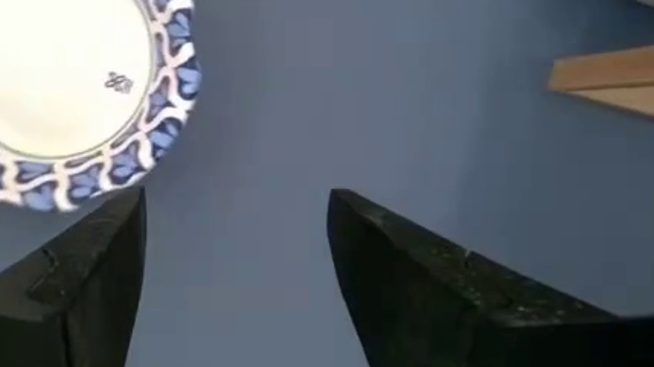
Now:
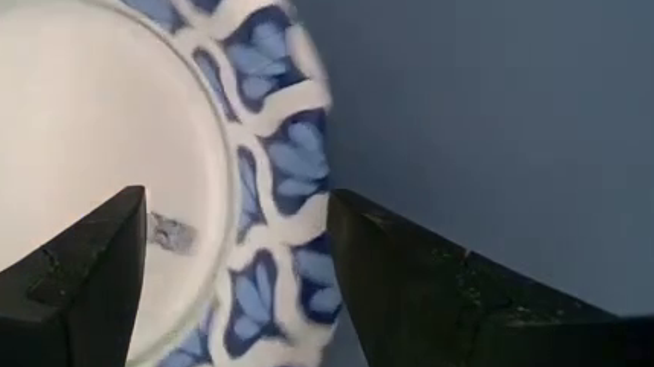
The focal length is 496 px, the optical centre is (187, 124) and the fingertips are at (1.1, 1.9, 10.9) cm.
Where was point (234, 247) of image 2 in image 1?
[152, 83]
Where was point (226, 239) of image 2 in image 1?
[148, 82]
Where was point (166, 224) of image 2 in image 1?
[118, 78]
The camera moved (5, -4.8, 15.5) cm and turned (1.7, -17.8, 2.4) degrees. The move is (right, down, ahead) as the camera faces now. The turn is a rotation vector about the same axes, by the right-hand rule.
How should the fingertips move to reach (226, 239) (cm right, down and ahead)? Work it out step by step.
Same point in image 1: (148, 82)
Lens distortion: small
With the camera's turn undone = (148, 82) rotated by (-1.7, 17.8, -2.4) degrees = (303, 94)
Shift in y = 94 - 239 = -145 px
Pixels from centre = 94 - 124 = -30 px
Depth = (focal length * move down - pixels from centre * move ahead) / shift = (496 * (-4.8) - (-30) * 15.5) / (-145) = (-2380.8 - (-465)) / (-145) = -1915.8 / (-145) = 13.2 cm
Right of the camera = (x - centre x) * depth / focal length = (226 - 187) * 13.2 / 496 = 1.0 cm
Down from the camera = (y - centre y) * depth / focal length = (239 - 124) * 13.2 / 496 = 3.1 cm
Offset = (right, down, depth) - fingertips = (1.0, 3.1, 13.2) - (1.1, 1.9, 10.9) = (-0.1, 1.2, 2.3) cm
Between the fingers? no
